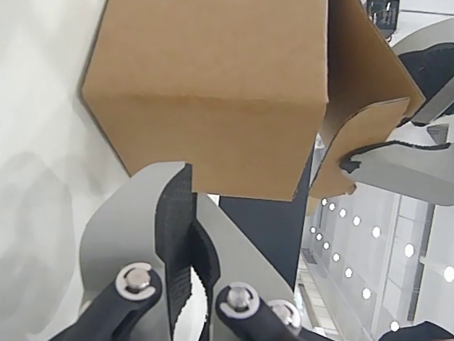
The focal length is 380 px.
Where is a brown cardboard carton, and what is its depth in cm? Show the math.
Pixel: (202, 73)
Edge pixels: (88, 68), (404, 68)
Size in the image = 404 - 88 = 316 px
Actual size: about 10.8 cm
Depth = focal length * actual size / size in the image = 380 * 10.8 / 316 = 13.0 cm
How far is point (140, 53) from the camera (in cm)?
13.2
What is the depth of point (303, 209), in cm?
115.1
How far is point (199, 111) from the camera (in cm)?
13.0
